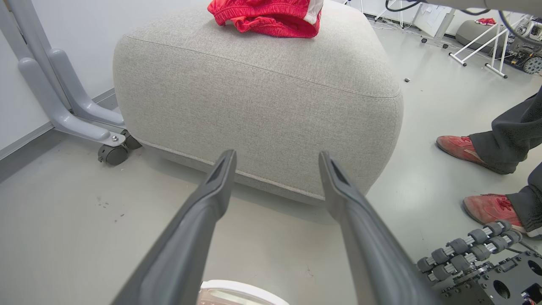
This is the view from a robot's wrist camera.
Question: How far does point column 430, row 271 lie from the point of view of this shot?
Answer: 34.7 centimeters from the camera.

Question: Along the viewing direction, how far away is point column 91, row 224?
Answer: It's about 41.1 centimeters away.

Question: what is distance of point column 454, row 162 to the camera
Answer: Point column 454, row 162 sits about 74.1 centimeters away.

